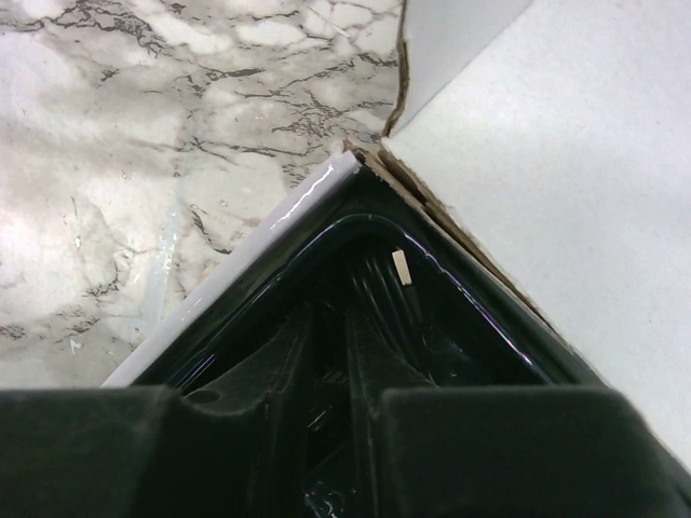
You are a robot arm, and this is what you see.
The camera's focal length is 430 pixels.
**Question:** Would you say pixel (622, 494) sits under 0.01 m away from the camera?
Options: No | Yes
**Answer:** No

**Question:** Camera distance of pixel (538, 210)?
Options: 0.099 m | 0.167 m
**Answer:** 0.099 m

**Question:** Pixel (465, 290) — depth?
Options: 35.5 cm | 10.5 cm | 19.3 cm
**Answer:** 10.5 cm

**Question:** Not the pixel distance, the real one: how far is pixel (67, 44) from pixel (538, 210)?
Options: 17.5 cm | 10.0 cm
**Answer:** 17.5 cm

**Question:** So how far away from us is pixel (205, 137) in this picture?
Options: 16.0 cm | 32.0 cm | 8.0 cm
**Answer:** 16.0 cm

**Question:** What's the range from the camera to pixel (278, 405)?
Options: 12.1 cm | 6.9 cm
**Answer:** 6.9 cm

